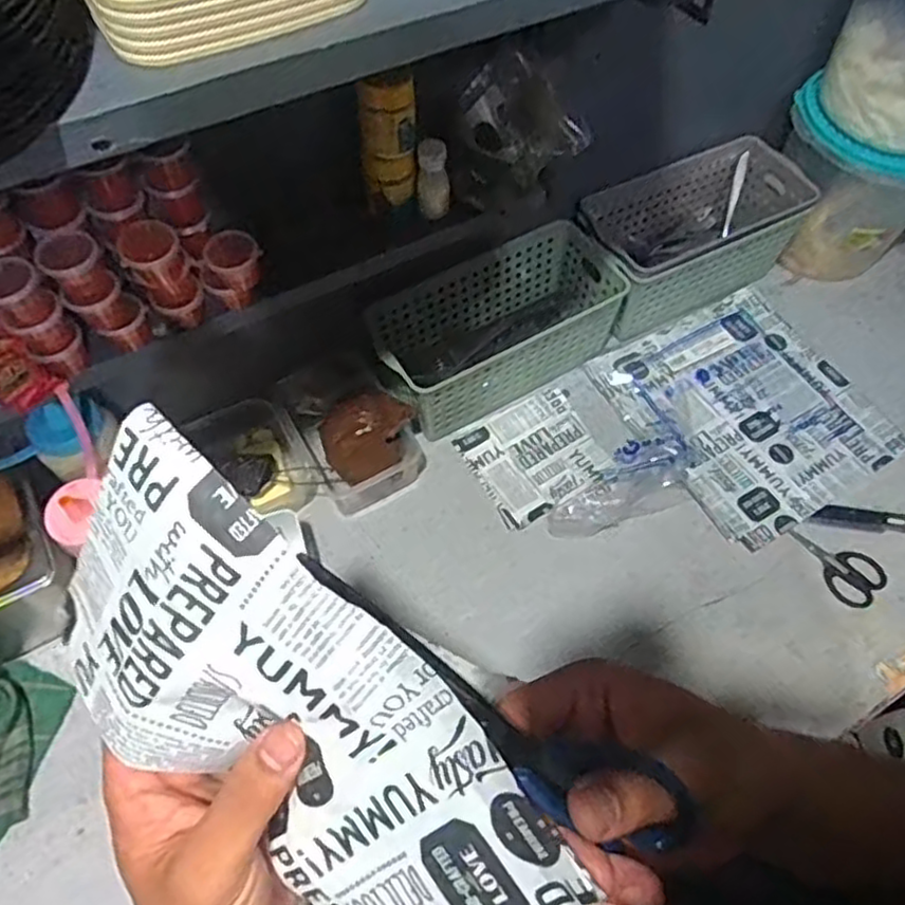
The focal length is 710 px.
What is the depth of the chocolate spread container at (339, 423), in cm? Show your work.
Opposite edges: (319, 359), (395, 494)
Physical size ≈ 16.9 cm
Size in pixels = √((395 - 319)² + (494 - 359)²) = 155 px
Depth = focal length × physical size / size in pixels = 710 × 16.9 / 155 = 77.4 cm
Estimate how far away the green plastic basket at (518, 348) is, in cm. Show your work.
Opposite edges: (387, 369), (613, 257)
Physical size ≈ 29.1 cm
Size in pixels = √((613 - 387)² + (369 - 257)²) = 252 px
Depth = focal length × physical size / size in pixels = 710 × 29.1 / 252 = 82.0 cm
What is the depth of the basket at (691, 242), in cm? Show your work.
Opposite edges: (621, 270), (819, 191)
Physical size ≈ 27.1 cm
Size in pixels = √((819 - 621)² + (270 - 191)²) = 213 px
Depth = focal length × physical size / size in pixels = 710 × 27.1 / 213 = 90.3 cm
